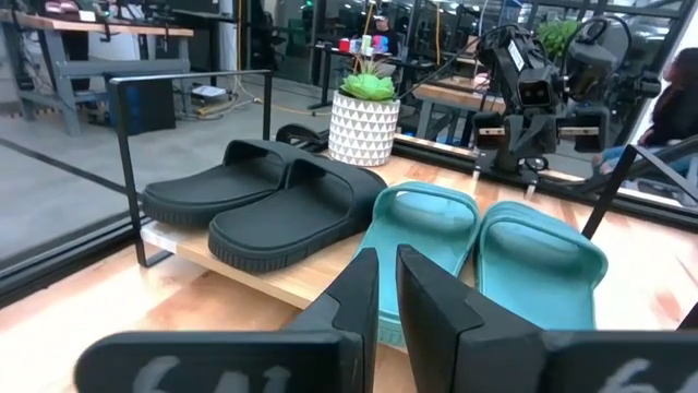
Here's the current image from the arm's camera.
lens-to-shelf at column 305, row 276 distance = 30 cm
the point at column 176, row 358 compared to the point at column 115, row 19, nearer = the point at column 176, row 358
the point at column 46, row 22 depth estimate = 235 cm
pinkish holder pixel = pinkish holder not found
